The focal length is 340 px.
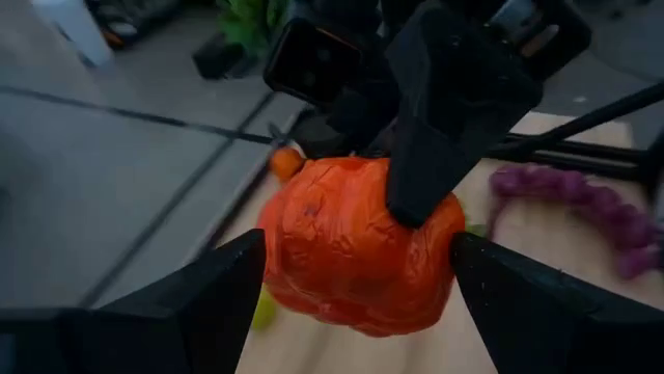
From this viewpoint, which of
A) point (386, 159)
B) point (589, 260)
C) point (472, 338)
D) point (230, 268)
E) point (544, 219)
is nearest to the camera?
point (230, 268)

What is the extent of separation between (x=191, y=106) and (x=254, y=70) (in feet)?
2.082

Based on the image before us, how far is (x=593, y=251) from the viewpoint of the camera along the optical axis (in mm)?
554

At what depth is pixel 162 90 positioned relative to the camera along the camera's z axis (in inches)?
109.48

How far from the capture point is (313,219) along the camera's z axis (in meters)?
0.106

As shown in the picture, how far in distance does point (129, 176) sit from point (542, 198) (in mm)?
2247

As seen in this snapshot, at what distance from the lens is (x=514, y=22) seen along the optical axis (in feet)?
0.423

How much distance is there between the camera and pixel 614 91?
6.960 feet

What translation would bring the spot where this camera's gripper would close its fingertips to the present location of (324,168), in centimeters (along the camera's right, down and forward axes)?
(-1.4, -2.6, 0.7)

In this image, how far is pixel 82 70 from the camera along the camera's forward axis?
10.395 ft

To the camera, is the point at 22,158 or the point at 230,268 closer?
the point at 230,268

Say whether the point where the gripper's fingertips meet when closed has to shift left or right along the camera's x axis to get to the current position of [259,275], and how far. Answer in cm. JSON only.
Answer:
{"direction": "left", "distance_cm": 3.2}

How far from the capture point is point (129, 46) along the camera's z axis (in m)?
3.420

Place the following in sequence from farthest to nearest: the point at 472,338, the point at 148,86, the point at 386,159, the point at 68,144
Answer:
the point at 148,86 → the point at 68,144 → the point at 472,338 → the point at 386,159

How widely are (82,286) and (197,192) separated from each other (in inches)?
27.73

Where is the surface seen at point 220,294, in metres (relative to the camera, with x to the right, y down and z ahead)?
(-0.025, 0.023, 0.073)

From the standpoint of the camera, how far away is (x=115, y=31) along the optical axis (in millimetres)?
3243

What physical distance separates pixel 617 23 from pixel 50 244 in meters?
4.248

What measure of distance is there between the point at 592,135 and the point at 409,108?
820mm

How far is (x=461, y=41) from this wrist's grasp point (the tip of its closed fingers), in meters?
0.085

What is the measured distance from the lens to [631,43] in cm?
246.1

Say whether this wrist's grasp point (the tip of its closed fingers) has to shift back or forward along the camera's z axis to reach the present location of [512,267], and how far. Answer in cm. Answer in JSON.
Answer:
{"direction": "back", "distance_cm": 3.0}

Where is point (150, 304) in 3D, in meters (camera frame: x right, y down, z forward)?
(-0.033, 0.021, 0.060)

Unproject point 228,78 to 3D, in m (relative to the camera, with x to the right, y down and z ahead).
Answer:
(-0.885, -0.935, 2.810)

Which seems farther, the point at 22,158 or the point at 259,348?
the point at 22,158

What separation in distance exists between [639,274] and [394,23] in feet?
1.893

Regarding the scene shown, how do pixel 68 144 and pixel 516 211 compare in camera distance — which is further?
pixel 68 144
